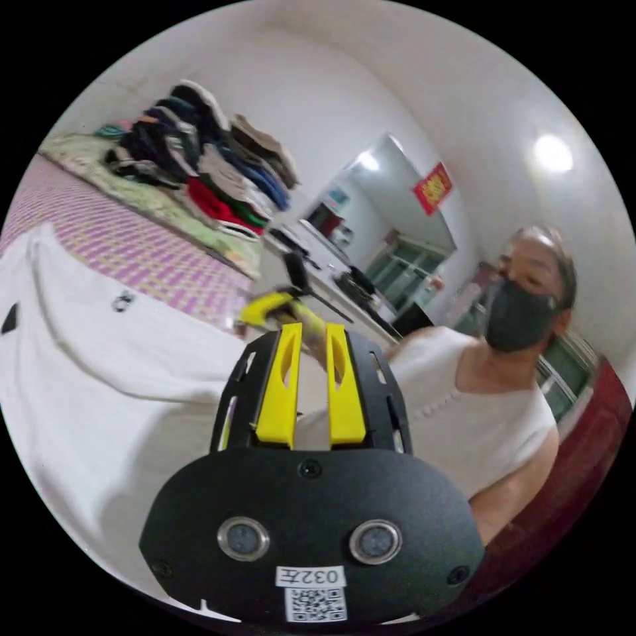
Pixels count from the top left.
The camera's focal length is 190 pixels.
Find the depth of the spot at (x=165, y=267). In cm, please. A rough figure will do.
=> 28 centimeters
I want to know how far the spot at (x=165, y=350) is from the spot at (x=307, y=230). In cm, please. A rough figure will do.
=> 159 centimeters
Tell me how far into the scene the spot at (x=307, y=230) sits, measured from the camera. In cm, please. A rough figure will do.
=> 151 centimeters
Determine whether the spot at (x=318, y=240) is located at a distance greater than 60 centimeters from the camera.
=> yes
